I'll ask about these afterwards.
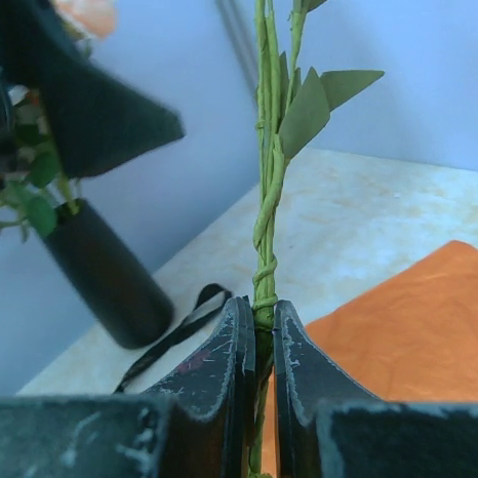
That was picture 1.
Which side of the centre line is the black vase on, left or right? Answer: left
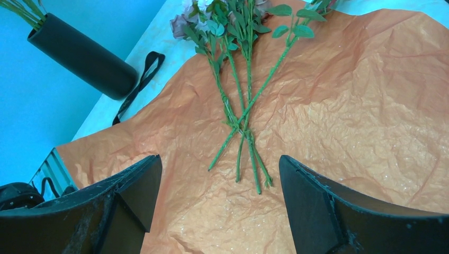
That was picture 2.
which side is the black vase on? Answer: left
